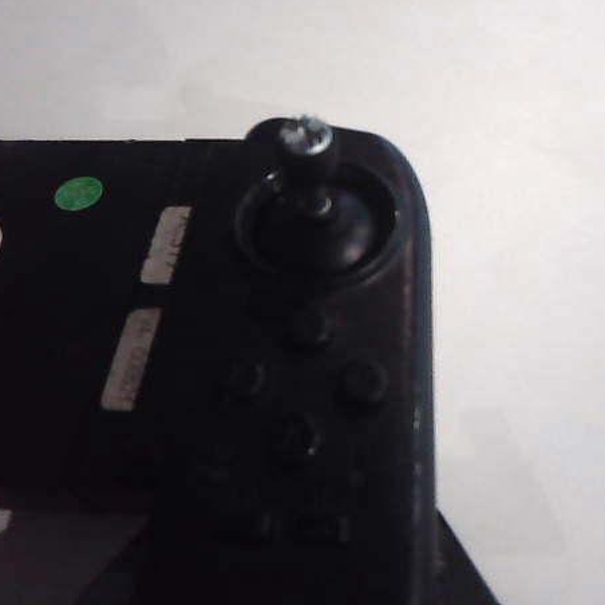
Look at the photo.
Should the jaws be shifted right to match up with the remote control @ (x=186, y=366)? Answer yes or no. No
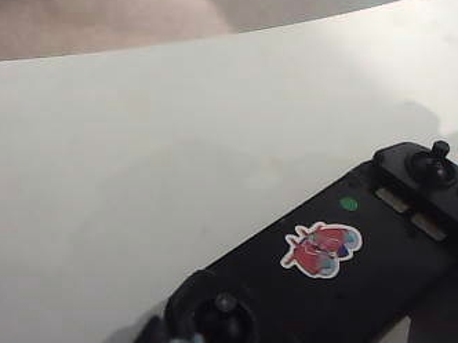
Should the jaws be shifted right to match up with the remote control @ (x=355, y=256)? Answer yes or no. Yes
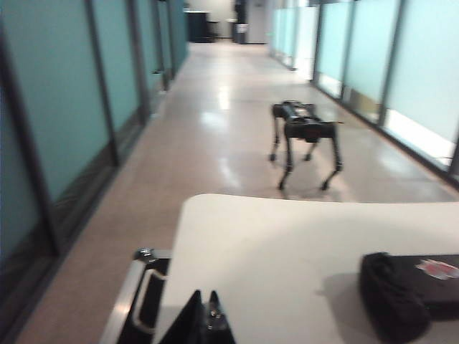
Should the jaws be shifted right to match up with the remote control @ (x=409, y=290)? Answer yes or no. Yes
